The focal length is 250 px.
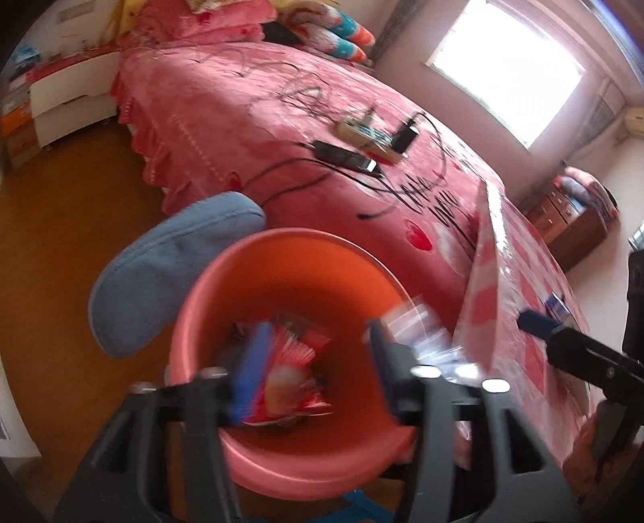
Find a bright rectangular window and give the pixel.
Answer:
(504, 66)

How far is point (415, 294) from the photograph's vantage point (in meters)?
0.296

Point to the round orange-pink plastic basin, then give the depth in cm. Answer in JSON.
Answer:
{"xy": [305, 258], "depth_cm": 24.1}

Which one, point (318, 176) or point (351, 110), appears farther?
point (351, 110)

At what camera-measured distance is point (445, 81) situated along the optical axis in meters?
1.861

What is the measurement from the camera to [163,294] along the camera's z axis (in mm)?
204

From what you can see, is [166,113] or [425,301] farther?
[166,113]

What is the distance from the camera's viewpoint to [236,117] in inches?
15.24

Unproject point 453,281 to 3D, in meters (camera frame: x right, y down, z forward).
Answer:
(0.191, 0.027, 0.312)

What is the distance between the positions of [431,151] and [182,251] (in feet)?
2.563

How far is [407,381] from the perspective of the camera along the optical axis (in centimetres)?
7.2

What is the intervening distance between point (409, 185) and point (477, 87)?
8.772 feet

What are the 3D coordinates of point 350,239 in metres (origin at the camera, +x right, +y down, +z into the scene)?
(0.041, -0.030, 0.317)

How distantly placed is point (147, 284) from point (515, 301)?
36.8 cm

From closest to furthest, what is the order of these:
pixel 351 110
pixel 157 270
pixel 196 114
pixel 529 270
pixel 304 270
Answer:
pixel 157 270
pixel 304 270
pixel 529 270
pixel 196 114
pixel 351 110

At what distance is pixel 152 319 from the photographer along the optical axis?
19.9cm

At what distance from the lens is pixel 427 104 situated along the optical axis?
2129mm

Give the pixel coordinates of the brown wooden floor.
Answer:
(60, 225)

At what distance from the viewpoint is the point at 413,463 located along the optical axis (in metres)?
0.042

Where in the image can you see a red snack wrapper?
[286, 373]

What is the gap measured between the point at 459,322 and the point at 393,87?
2979 millimetres
